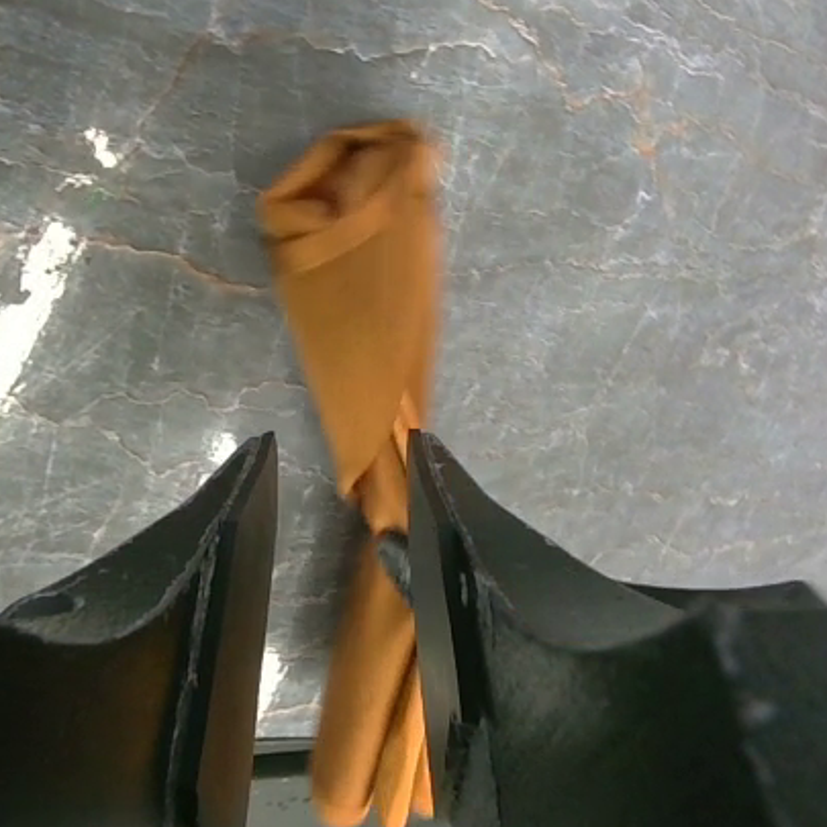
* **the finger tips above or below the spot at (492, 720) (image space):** Above.
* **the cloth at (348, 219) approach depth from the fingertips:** 9.0 cm.
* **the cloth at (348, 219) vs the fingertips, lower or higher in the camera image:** Higher.
